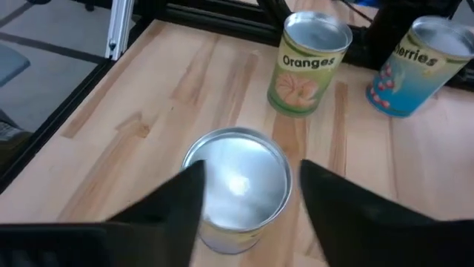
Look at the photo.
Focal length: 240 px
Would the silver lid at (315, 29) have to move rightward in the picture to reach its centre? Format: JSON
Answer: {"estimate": "no"}
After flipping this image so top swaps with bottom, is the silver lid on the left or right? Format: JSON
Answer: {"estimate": "right"}
